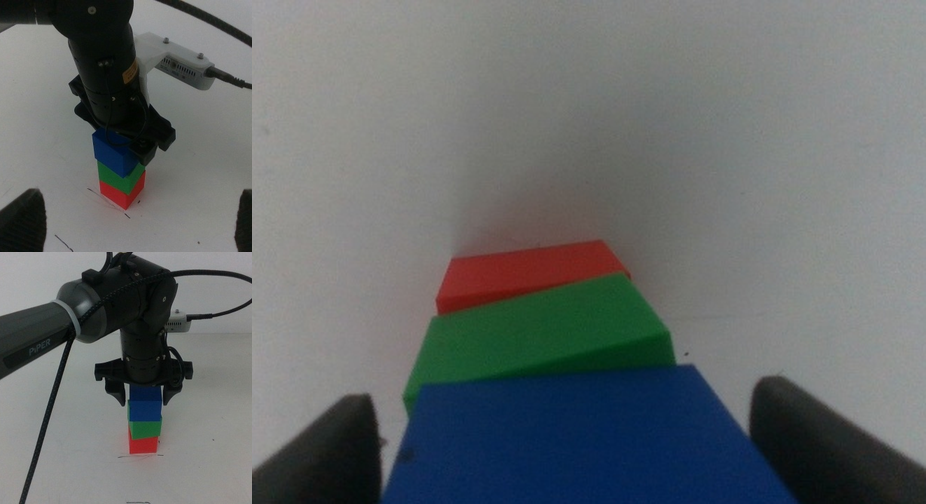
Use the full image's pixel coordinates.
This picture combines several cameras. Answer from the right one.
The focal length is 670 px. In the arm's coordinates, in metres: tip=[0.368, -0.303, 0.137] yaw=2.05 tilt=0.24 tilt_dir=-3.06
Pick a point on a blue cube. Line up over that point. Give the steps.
Blue cube: at (581, 454)
Where the gripper would land: (578, 431)
Offset right in the image ≈ -0.003 m
Offset up in the image ≈ 0.006 m (measured in the arm's xy plane; from this camera angle, the point appears below the landing spot)
Image right, in the arm's axes = (cos(yaw), sin(yaw)) = (cos(2.05), sin(2.05)) = (-0.461, 0.887)
Image up, in the arm's axes = (-sin(yaw), cos(yaw)) = (-0.887, -0.461)
Move = offset right · image right + offset up · image up = -0.003 · (-0.461, 0.887) + 0.006 · (-0.887, -0.461) = (-0.004, -0.005) m
Target = tip + move = (0.368, -0.303) + (-0.004, -0.005) = (0.364, -0.308) m
Distance to move = √((-0.004)² + (-0.005)²) = 0.006 m
Lined up before the move (within 0.02 m)? 0.006 < 0.02, so yes
